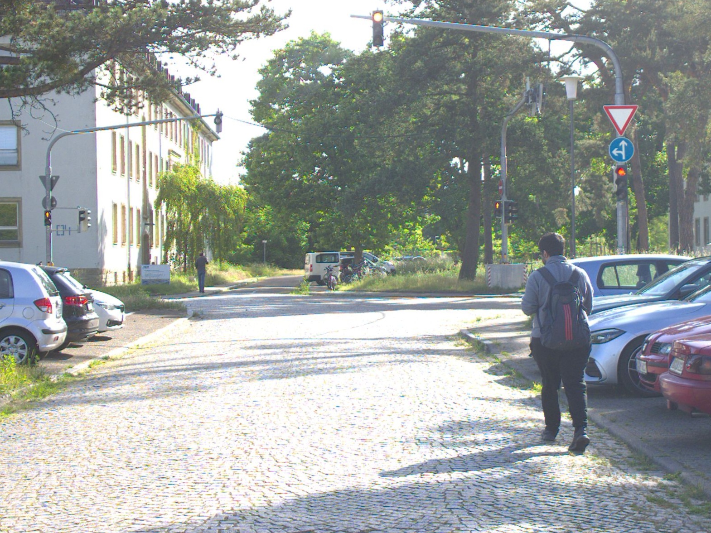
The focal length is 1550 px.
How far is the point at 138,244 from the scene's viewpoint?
78123 mm

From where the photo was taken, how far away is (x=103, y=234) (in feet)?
230

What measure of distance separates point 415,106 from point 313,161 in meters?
14.5

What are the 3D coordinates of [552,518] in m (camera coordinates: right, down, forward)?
(1.14, 1.46, 9.04)

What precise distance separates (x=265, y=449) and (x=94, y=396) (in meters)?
5.83

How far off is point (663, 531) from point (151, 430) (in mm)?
5805

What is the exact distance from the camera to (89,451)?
39.5ft

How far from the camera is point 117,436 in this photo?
13.0 metres

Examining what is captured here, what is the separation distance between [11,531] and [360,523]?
77.2 inches

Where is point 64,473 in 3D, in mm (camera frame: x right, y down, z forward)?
(-2045, 1451, 10908)

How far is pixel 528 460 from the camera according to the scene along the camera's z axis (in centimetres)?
1164

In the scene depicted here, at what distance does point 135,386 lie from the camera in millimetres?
18306

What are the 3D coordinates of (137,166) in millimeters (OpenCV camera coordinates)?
(-11029, -5053, 78691)

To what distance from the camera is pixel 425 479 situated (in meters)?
10.6

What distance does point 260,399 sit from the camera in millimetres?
16042

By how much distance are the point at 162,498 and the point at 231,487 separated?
1.74ft

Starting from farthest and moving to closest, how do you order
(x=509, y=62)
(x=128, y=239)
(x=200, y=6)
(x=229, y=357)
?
(x=128, y=239) > (x=509, y=62) > (x=200, y=6) > (x=229, y=357)

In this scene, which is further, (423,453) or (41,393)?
(41,393)

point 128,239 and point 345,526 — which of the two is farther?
point 128,239

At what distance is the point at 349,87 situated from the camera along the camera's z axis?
78.7m

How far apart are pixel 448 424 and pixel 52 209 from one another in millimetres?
58044

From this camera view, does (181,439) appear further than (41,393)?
No

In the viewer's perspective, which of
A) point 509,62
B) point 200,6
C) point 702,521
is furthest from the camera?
point 509,62
